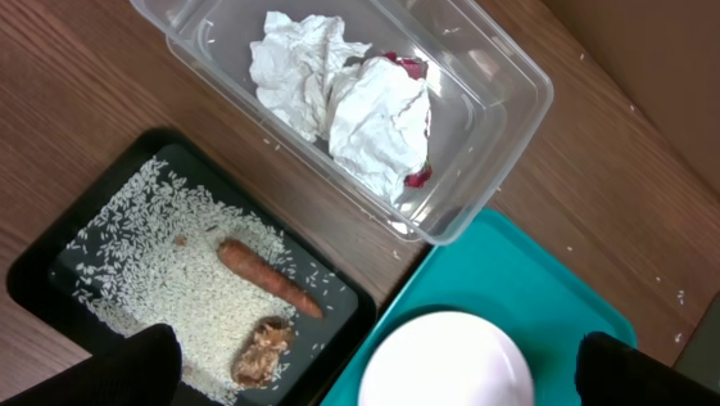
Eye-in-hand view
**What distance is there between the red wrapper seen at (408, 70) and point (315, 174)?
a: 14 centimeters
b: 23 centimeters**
a: 14 centimeters

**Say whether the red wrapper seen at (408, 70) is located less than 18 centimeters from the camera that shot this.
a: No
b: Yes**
a: No

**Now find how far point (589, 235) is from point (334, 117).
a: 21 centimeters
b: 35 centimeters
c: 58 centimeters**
b: 35 centimeters

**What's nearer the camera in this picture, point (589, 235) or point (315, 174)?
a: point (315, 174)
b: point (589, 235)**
a: point (315, 174)

